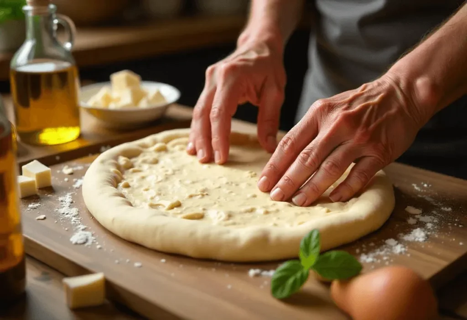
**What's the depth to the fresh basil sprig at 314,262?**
~695 millimetres

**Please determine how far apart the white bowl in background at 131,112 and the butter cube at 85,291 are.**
~418 millimetres

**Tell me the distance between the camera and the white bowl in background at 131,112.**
~1086 millimetres

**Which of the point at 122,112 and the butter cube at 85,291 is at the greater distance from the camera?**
the point at 122,112

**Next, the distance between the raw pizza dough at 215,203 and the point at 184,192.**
~44 millimetres

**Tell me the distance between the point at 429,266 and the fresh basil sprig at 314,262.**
~121 millimetres

